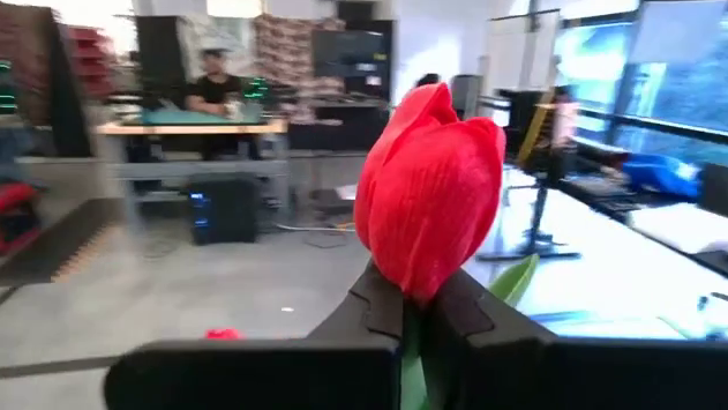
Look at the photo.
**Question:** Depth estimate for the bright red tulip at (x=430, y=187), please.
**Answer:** 0.08 m.

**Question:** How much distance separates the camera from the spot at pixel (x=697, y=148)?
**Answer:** 2.59 m.

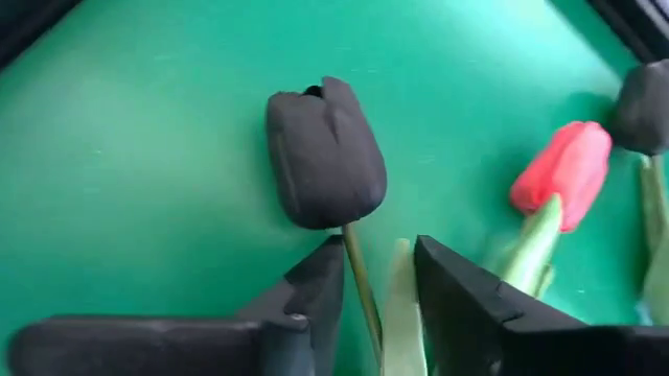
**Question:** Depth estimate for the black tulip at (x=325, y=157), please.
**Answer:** 0.09 m.

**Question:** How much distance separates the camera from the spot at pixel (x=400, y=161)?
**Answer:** 0.13 m.

